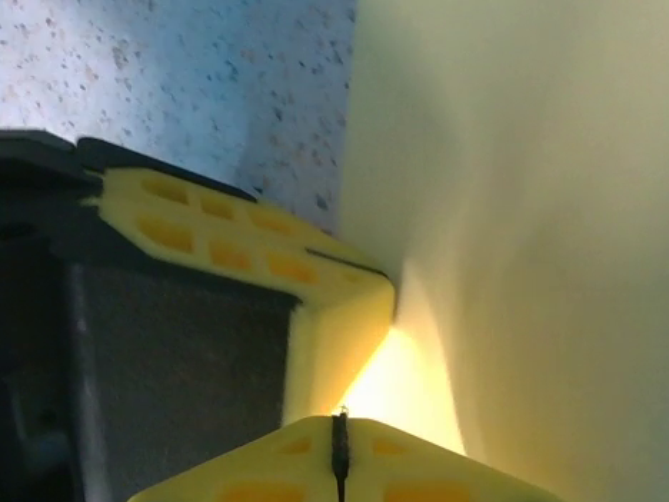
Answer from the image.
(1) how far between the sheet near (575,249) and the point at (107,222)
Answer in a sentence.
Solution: My estimate is 3.1 inches.
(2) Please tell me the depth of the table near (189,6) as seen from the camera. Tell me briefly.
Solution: Around 5.6 inches.
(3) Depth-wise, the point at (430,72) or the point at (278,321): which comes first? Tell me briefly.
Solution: Looks like the point at (278,321).
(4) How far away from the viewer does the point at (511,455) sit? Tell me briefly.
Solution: Depth: 4.7 inches.
